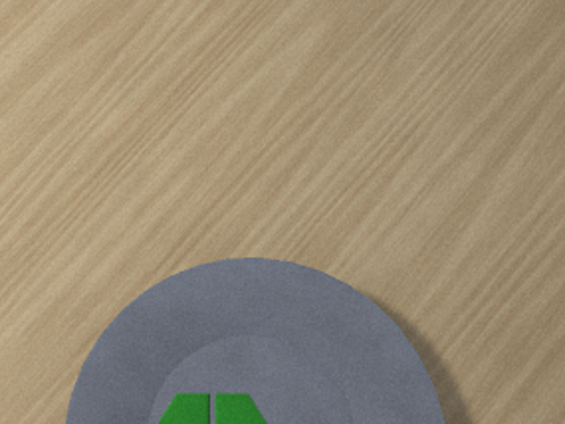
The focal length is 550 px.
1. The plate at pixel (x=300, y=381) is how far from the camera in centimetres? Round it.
37 centimetres or so.
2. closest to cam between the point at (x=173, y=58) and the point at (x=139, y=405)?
The point at (x=139, y=405) is in front.
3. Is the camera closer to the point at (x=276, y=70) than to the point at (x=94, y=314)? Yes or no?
No.
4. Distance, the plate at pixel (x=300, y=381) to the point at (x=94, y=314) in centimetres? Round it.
They're about 15 centimetres apart.
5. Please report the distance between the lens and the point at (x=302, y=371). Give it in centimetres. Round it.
Its depth is about 37 centimetres.
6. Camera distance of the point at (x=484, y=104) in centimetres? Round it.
Maybe 45 centimetres.
